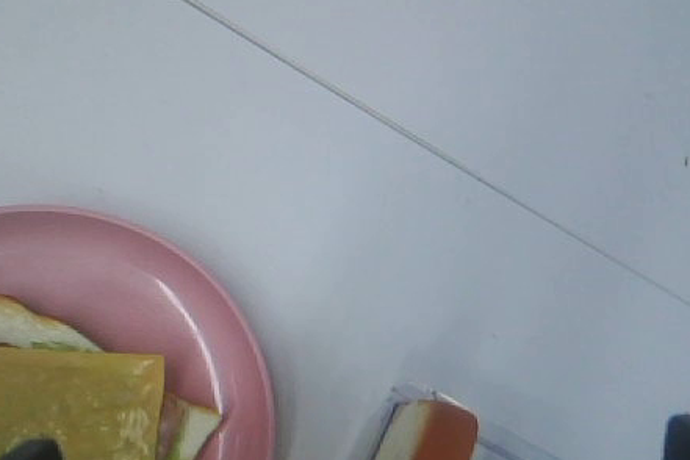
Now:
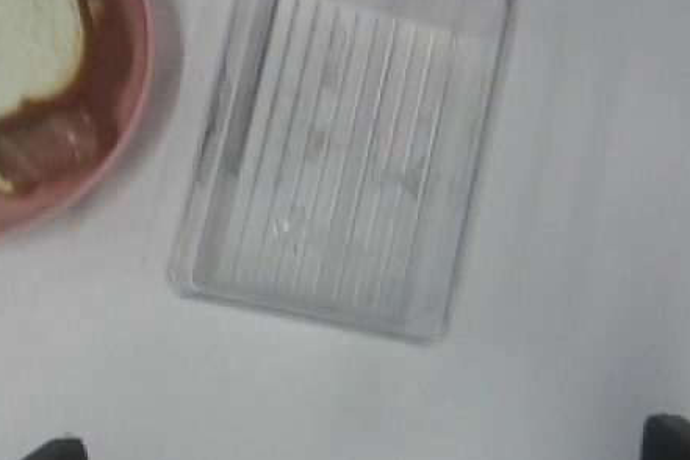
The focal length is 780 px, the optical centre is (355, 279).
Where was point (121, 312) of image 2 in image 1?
out of view
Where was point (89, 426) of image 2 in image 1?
out of view
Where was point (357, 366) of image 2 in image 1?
out of view
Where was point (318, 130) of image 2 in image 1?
out of view
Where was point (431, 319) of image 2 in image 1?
out of view
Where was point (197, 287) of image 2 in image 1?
out of view
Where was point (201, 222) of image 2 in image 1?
out of view
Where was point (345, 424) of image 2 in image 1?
out of view
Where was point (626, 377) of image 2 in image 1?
out of view
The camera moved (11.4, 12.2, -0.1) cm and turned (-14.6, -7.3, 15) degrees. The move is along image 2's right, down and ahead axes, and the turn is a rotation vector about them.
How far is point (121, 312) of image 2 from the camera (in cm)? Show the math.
Match in image 1: out of view, so can't triangulate
Estimated depth ~ 39.6 cm
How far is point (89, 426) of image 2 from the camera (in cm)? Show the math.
Match in image 1: out of view, so can't triangulate
Estimated depth ~ 38.9 cm
